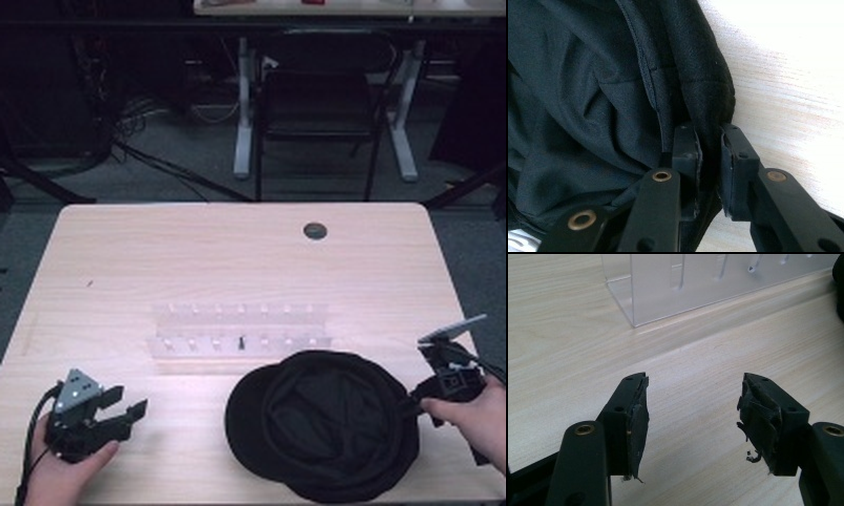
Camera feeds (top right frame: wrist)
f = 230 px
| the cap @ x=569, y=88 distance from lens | 12.9cm |
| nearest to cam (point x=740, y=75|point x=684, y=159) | point x=684, y=159 |
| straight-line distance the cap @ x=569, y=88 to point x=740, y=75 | 10.3cm |
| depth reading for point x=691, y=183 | 7.6cm |
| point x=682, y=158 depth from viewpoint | 7.5cm |
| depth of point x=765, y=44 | 13.6cm |
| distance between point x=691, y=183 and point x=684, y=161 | 0.8cm |
